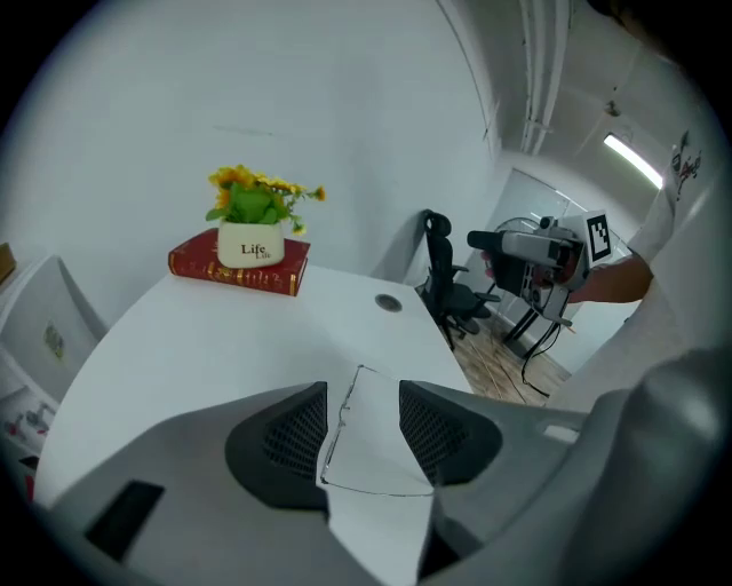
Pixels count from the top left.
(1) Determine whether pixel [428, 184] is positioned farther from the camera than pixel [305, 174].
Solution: Yes.
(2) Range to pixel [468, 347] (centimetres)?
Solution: About 178.7 cm.
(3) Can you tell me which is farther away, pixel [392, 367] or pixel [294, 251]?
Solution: Pixel [294, 251].
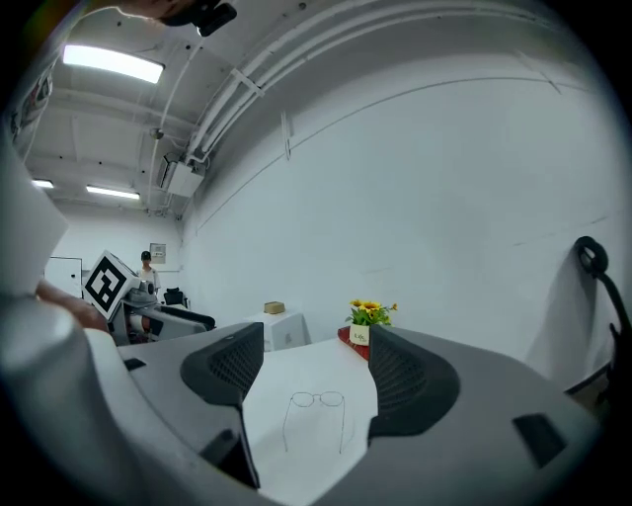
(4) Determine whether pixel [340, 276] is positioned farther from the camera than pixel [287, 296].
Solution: No.
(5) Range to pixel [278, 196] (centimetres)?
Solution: About 122.4 cm.
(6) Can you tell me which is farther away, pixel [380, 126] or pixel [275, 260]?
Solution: Pixel [275, 260].
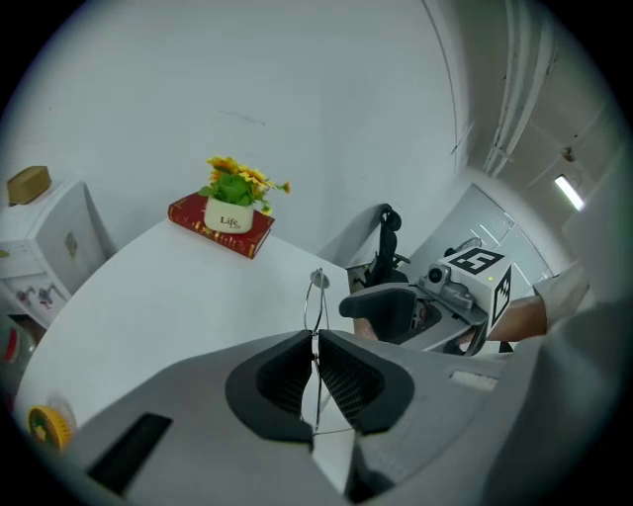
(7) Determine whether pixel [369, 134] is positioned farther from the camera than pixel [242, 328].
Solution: Yes.
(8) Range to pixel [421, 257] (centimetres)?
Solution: About 278.4 cm.
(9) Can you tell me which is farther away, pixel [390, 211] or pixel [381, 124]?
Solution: Pixel [390, 211].
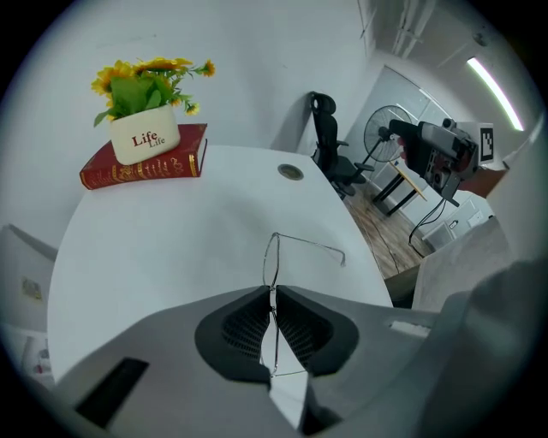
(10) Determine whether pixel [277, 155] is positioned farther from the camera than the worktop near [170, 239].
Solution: Yes.
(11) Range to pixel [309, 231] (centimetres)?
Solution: About 21.9 cm.
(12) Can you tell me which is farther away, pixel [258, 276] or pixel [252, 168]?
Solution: Pixel [252, 168].
